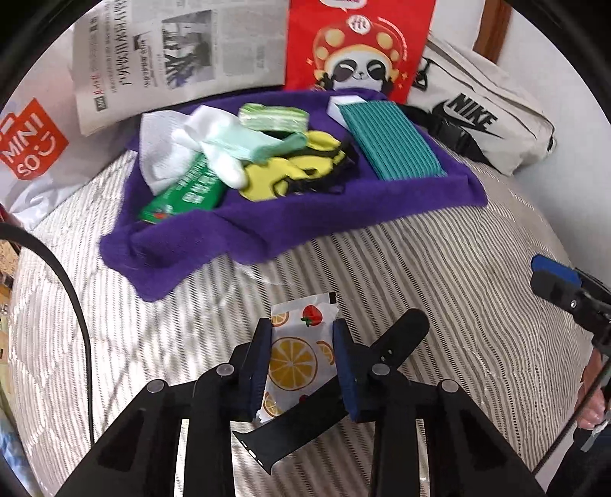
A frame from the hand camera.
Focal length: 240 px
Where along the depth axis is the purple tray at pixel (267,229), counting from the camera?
Roughly 149 mm
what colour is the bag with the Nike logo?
Off-white with black straps
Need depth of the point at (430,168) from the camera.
Roughly 210 mm
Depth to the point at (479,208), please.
Roughly 230 mm
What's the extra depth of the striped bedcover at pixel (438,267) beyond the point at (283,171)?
Roughly 29 mm
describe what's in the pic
A black gripper is closed around a small fruit-print packet over a striped quilted surface, with a purple cloth-like holder of assorted items and several bags behind it.
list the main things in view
gripper, fruit-print packet, black strap-like item, purple holder with assorted items, newspaper, Miniso bag, red panda-print bag, Nike bag, part of a second gripper, someone's fingers
